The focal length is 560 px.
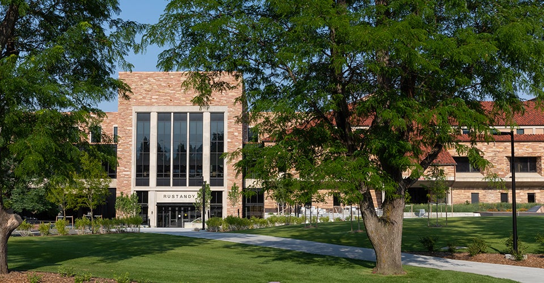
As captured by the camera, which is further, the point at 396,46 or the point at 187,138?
the point at 187,138

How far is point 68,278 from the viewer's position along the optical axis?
14078mm

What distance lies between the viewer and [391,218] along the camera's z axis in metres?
16.5

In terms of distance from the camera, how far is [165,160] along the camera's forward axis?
5753 cm

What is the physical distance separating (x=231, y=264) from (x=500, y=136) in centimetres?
4562

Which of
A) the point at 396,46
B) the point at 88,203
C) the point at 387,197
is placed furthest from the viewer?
the point at 88,203

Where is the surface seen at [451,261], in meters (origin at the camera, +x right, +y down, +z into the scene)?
(6.27, 4.19, 19.47)

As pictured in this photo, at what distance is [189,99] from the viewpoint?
56.7 metres

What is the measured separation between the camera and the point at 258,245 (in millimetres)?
25484

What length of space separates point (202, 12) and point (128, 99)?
4.46 metres

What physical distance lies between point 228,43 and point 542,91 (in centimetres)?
872

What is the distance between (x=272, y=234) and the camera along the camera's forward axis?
105 ft

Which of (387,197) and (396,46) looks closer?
(396,46)

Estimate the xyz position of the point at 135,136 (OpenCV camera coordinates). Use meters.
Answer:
(-14.18, -0.50, 57.69)

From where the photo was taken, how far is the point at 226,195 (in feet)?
186

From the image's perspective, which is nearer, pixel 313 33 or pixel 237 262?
pixel 313 33

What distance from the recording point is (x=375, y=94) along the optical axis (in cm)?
1522

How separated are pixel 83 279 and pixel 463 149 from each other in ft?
34.4

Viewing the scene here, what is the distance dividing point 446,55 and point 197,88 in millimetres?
7717

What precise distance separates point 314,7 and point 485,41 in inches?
177

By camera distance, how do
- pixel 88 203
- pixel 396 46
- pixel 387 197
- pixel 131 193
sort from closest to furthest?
1. pixel 396 46
2. pixel 387 197
3. pixel 88 203
4. pixel 131 193

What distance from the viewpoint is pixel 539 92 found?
1498 cm

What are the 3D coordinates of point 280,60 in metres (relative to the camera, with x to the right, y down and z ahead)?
(0.22, -2.20, 15.16)
